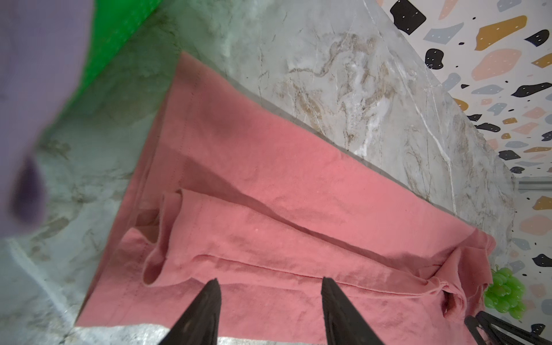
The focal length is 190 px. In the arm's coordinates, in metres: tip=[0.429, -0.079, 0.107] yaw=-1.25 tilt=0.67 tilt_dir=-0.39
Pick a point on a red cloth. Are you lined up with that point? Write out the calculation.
Red cloth: pixel (250, 205)
Where the gripper would land if it went straight down: (228, 246)
Offset right in the image ~ 0.026 m
Offset up in the image ~ 0.029 m
Image right, in the arm's axes = (cos(yaw), sin(yaw)) = (cos(-1.25), sin(-1.25)) = (0.315, -0.949)
Image up, in the arm's axes = (-sin(yaw), cos(yaw)) = (0.949, 0.315)
Move = offset right * image right + offset up * image up = 0.026 * (0.315, -0.949) + 0.029 * (0.949, 0.315) = (0.036, -0.016) m
Goal = tip + move = (0.429, -0.079) + (0.036, -0.016) = (0.465, -0.095) m
Distance to move = sqrt(0.036**2 + (-0.016)**2) = 0.039 m
Lined up (within 0.02 m)? 0.039 >= 0.02, so no
